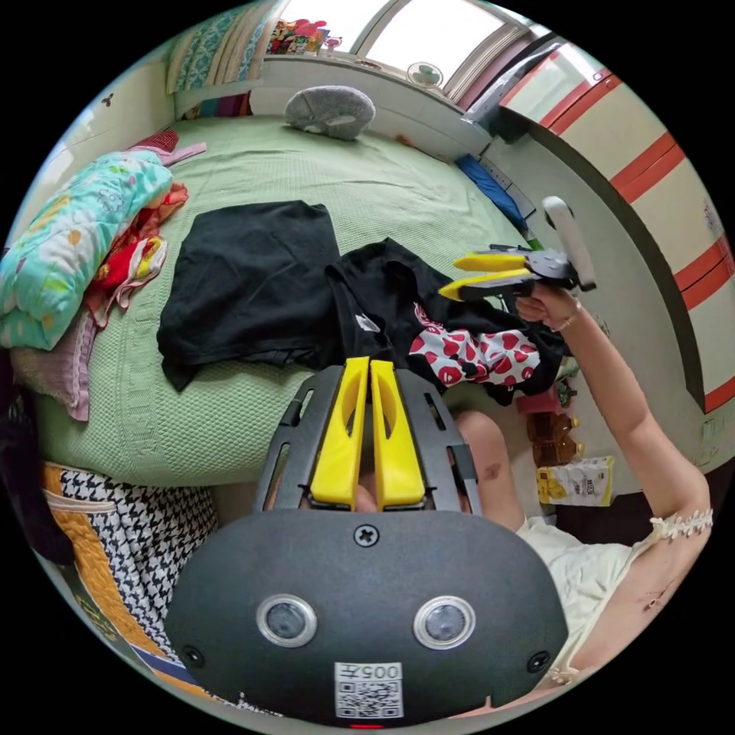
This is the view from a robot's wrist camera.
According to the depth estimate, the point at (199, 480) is 10 in from the camera.
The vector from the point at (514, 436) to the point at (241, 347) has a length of 60 in.
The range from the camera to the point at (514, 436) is 47 in.
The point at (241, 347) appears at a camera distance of 11 in.
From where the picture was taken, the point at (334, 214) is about 17 in away.
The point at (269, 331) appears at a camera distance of 12 in.
